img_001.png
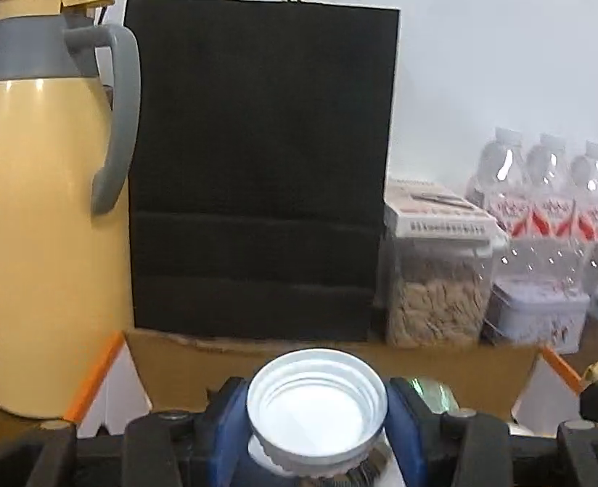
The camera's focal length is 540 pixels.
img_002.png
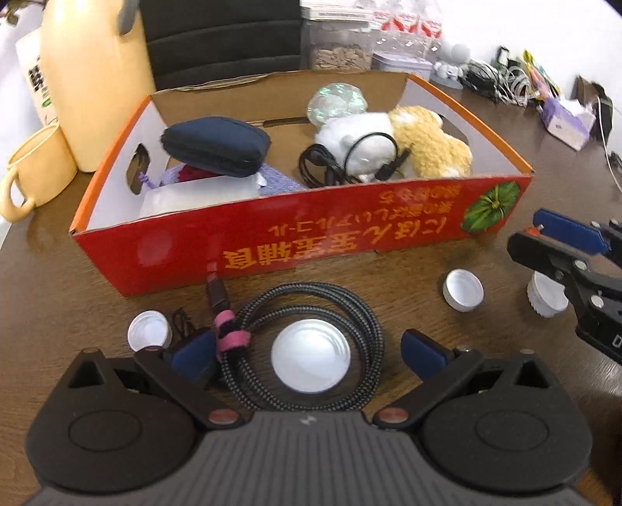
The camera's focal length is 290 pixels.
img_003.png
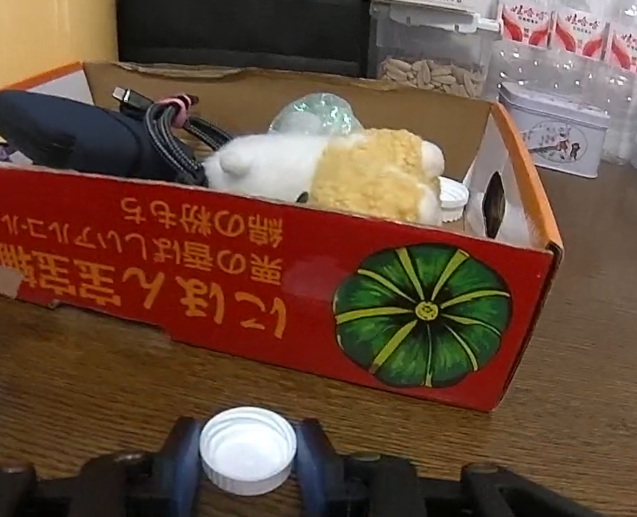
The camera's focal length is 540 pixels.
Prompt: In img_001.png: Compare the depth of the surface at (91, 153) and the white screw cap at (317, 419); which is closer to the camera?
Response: the white screw cap at (317, 419)

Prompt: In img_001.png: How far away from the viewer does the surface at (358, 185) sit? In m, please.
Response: approximately 0.492 m

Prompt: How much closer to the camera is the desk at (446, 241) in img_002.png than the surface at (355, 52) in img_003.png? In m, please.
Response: 0.265 m

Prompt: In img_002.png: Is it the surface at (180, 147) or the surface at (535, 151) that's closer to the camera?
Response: the surface at (180, 147)

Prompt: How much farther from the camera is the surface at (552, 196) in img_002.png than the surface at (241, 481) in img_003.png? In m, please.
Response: 0.131 m

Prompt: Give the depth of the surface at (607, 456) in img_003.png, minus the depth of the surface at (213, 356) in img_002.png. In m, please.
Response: 0.041 m

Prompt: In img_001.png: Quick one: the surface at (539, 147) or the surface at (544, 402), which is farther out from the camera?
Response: the surface at (539, 147)

